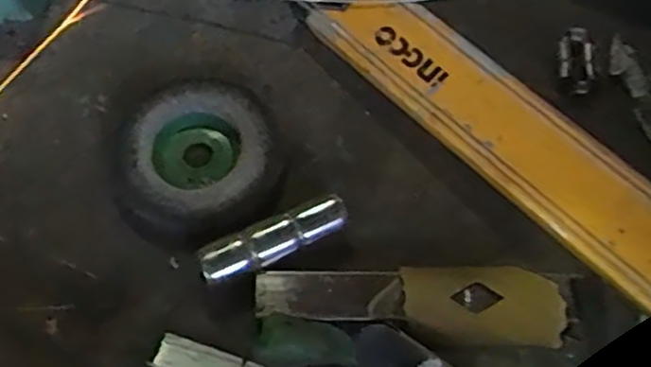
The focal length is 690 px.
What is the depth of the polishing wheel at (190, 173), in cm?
37.7
